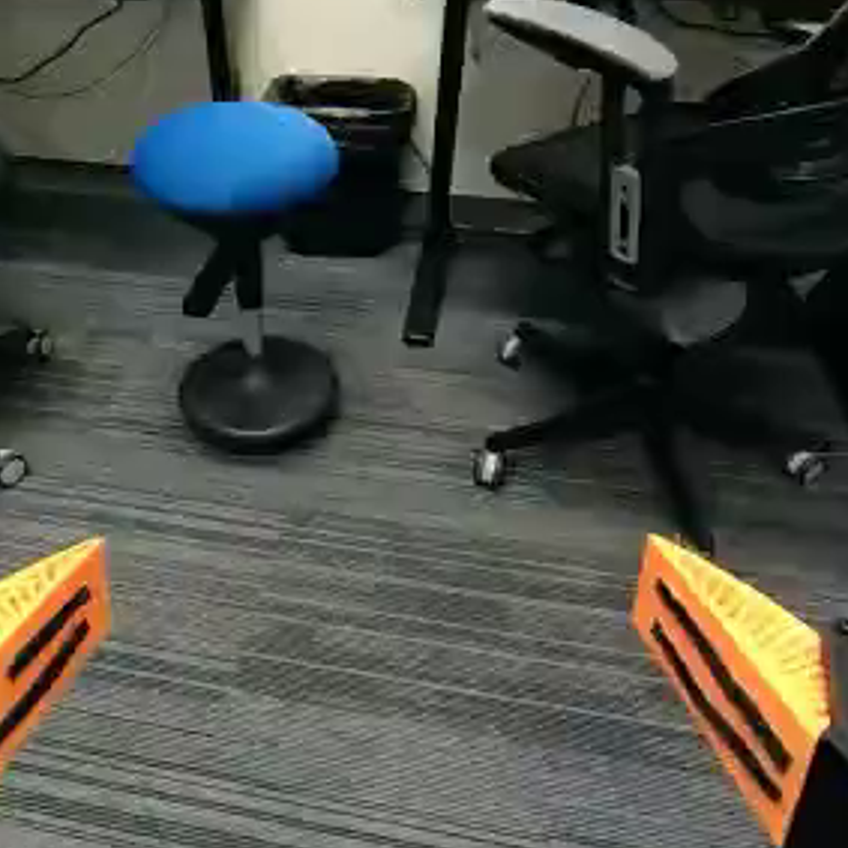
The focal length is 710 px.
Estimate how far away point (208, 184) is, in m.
1.024
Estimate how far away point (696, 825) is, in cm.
91.0
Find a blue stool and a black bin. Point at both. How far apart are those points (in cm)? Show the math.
Blue stool: pixel (229, 163), depth: about 103.9 cm
Black bin: pixel (370, 112), depth: about 173.4 cm
Difference across the image: about 41.5 cm
Depth difference = 173.4 - 103.9 = 69.5 cm
Straight-line distance = sqrt(difference across the image^2 + depth difference^2) = sqrt(41.5^2 + 69.5^2) = 80.9 cm
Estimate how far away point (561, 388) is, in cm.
155.3
